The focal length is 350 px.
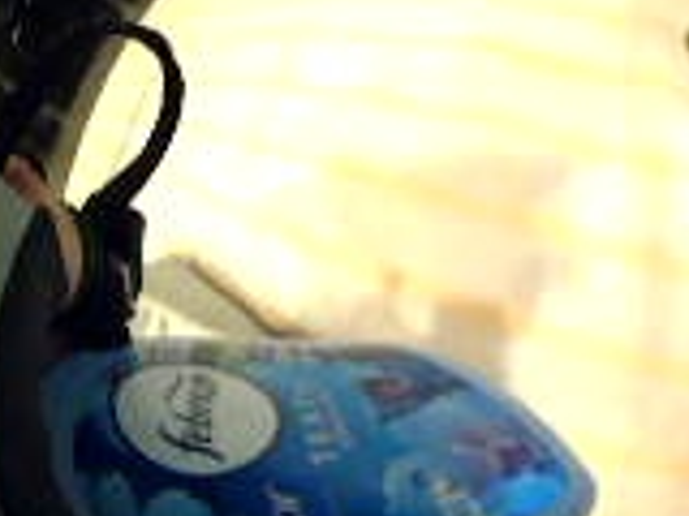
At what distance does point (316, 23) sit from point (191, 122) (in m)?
0.196

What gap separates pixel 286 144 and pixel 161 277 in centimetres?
17.7

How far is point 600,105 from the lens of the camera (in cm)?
17.7

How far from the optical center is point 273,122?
1.061 ft

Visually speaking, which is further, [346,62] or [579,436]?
[346,62]

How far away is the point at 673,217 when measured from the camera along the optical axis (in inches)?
5.81

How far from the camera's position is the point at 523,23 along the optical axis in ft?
0.693

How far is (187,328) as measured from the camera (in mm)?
278

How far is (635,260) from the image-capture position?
0.160 m

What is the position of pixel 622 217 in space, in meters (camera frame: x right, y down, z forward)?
(0.166, -0.020, 0.166)

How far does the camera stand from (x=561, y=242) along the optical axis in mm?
185

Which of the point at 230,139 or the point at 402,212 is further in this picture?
the point at 230,139

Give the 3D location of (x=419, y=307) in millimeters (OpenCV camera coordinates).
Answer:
(47, 33, 226)

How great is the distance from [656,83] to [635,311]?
167 mm

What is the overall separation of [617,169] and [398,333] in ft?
0.594

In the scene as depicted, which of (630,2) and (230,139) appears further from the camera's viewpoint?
(230,139)

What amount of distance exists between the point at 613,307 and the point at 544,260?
5.3 centimetres

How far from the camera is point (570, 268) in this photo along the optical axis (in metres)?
0.181

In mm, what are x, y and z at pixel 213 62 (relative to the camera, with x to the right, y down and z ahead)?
(-194, -241, 412)

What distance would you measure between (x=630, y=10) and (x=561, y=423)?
0.321m

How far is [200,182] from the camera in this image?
368 millimetres
